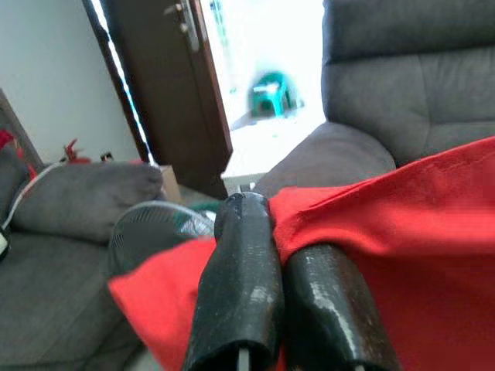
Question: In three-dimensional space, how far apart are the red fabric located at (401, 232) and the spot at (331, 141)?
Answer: The red fabric located at (401, 232) and the spot at (331, 141) sit about 78.9 cm from each other.

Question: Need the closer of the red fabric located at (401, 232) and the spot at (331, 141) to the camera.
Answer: Between the red fabric located at (401, 232) and the spot at (331, 141), the one closer to the camera is the red fabric located at (401, 232).

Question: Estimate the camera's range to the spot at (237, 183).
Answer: By my estimate, the spot at (237, 183) is 126.4 cm from the camera.

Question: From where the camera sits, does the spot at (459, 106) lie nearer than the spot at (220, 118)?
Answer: Yep.

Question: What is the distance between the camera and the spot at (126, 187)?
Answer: The spot at (126, 187) lies at roughly 87.5 cm from the camera.

